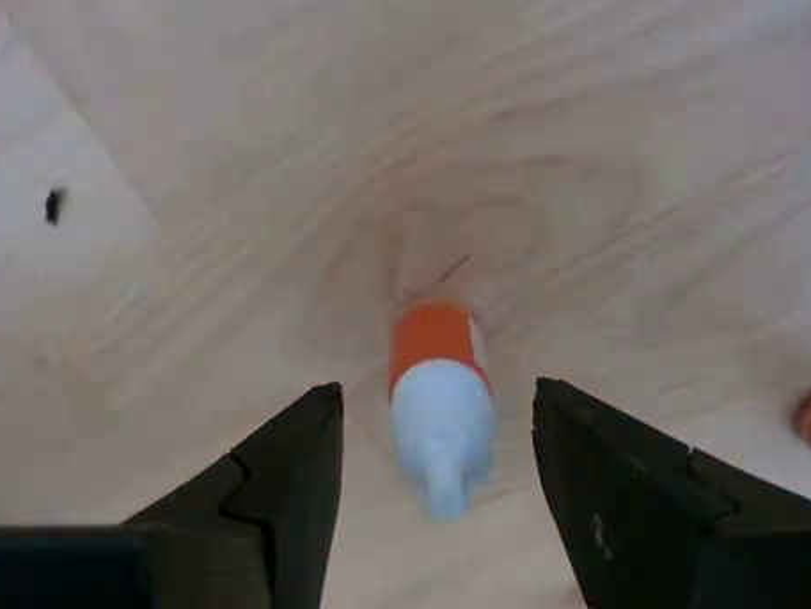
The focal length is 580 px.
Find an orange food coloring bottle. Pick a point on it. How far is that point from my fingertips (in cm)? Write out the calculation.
Where the fingertips would meet: pixel (432, 395), depth: about 11.0 cm
Orange food coloring bottle: pixel (439, 396), depth: about 9.6 cm
Ahead = object depth - fingertip depth = 9.6 - 11.0 = -1.4 cm
Right of the fingertips: about 0.0 cm
Down from the fingertips: about -0.2 cm
Straight-line distance = sqrt(ahead^2 + right^2 + down^2) = sqrt((-1.4)^2 + 0.0^2 + (-0.2)^2) = 1.4 cm
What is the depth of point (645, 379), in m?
0.138
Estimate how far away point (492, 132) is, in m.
0.116
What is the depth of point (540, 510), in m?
0.157
